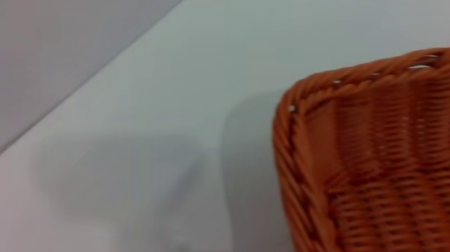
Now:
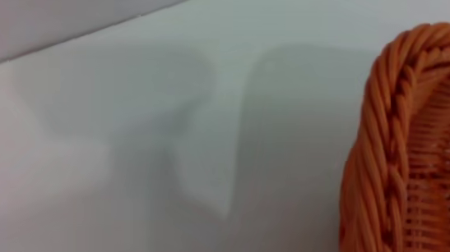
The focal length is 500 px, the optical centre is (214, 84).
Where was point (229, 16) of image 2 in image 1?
[135, 68]
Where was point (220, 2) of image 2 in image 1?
[123, 60]
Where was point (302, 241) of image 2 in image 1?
[252, 223]
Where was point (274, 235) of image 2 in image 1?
[228, 227]
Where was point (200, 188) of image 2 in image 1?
[157, 214]
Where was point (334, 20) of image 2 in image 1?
[220, 38]
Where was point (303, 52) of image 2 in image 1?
[203, 73]
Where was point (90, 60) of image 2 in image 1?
[34, 148]
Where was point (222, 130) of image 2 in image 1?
[160, 161]
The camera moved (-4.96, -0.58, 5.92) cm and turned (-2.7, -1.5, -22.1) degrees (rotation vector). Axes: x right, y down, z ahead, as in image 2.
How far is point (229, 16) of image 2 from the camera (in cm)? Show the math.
Same point in image 1: (135, 68)
Lens distortion: small
Corrected for the turn = (135, 68) rotated by (2.7, 1.5, 22.1) degrees = (164, 19)
Parallax in x = 164 - 229 = -65 px
Pixels from centre = 164 - 214 = -50 px
Depth = (focal length · move right - pixels from centre · move ahead) / parallax = (500 · (-4.96) - (-50) · 5.92) / (-65) = (-2480 - (-296)) / (-65) = -2184 / (-65) = 33.6 cm
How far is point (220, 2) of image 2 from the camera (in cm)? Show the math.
Same point in image 1: (123, 60)
Lens distortion: small
Corrected for the turn = (123, 60) rotated by (2.7, 1.5, 22.1) degrees = (156, 7)
Parallax in x = 156 - 220 = -64 px
Pixels from centre = 156 - 214 = -58 px
Depth = (focal length · move right - pixels from centre · move ahead) / parallax = (500 · (-4.96) - (-58) · 5.92) / (-64) = (-2480 - (-343.36)) / (-64) = -2136.64 / (-64) = 33.4 cm
